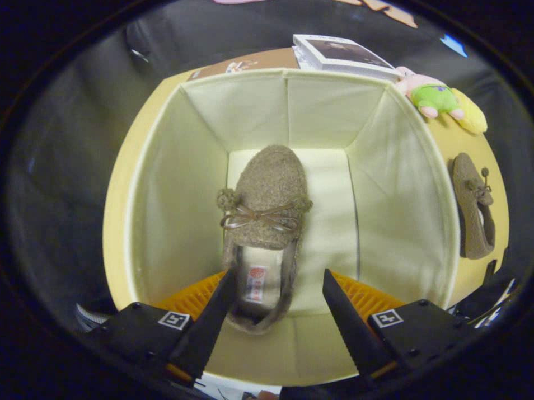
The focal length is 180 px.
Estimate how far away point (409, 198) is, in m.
0.12
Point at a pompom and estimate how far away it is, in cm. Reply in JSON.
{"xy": [227, 196], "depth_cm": 15.4}
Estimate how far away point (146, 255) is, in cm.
8.9
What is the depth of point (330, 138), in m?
0.23
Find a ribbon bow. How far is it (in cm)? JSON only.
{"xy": [245, 216], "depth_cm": 15.9}
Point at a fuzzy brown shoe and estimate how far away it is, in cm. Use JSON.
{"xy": [267, 205], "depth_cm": 16.4}
